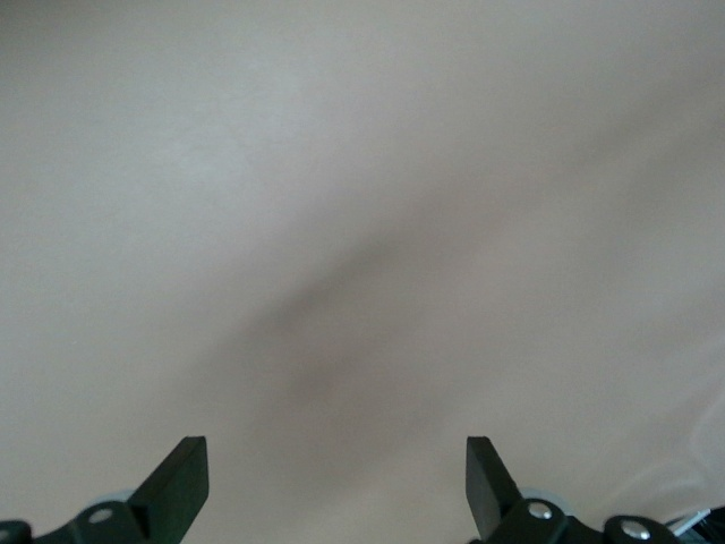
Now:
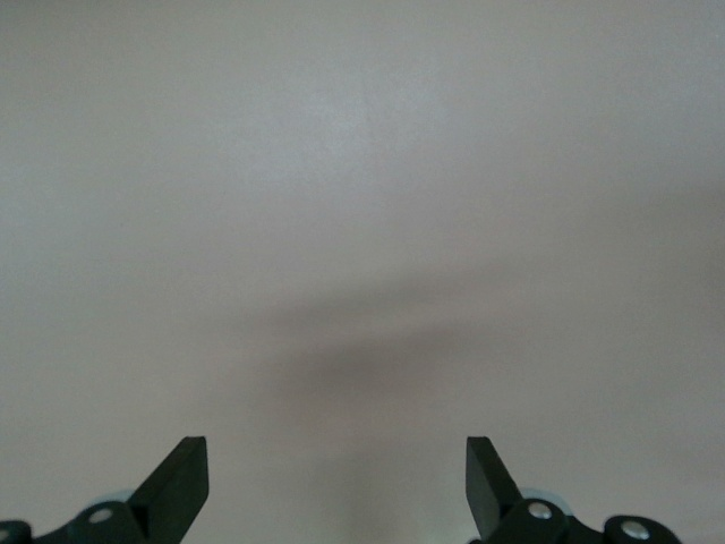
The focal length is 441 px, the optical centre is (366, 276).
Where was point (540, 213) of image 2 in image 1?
[451, 184]
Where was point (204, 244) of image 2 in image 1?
[141, 354]
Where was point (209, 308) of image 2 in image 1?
[176, 412]
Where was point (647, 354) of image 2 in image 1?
[591, 267]
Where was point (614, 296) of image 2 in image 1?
[545, 230]
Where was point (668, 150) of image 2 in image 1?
[540, 79]
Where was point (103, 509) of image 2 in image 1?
on the gripper
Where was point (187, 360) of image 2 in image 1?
hidden
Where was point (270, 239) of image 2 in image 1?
[206, 321]
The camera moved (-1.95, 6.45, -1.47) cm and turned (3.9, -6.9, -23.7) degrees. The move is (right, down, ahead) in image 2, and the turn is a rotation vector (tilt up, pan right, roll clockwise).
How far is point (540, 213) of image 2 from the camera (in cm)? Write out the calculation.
Match in image 1: (451, 184)
Lens distortion: small
With the camera's turn undone = (451, 184) rotated by (-3.9, 6.9, 23.7) degrees = (530, 265)
Parallax in y = 265 - 213 = 52 px
Pixels from centre = 265 - 276 = -11 px
Depth = (focal length × move down - pixels from centre × move ahead) / parallax = (441 × 6.45 - (-11) × (-1.47)) / 52 = (2844.45 - 16.17) / 52 = 2828.28 / 52 = 54.4 cm
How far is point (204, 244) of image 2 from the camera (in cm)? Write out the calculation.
Match in image 1: (141, 354)
Lens distortion: small
With the camera's turn undone = (141, 354) rotated by (-3.9, 6.9, 23.7) degrees = (184, 297)
Parallax in y = 297 - 244 = 53 px
Pixels from centre = 297 - 276 = 21 px
Depth = (focal length × move down - pixels from centre × move ahead) / parallax = (441 × 6.45 - 21 × (-1.47)) / 53 = (2844.45 - (-30.87)) / 53 = 2875.32 / 53 = 54.3 cm
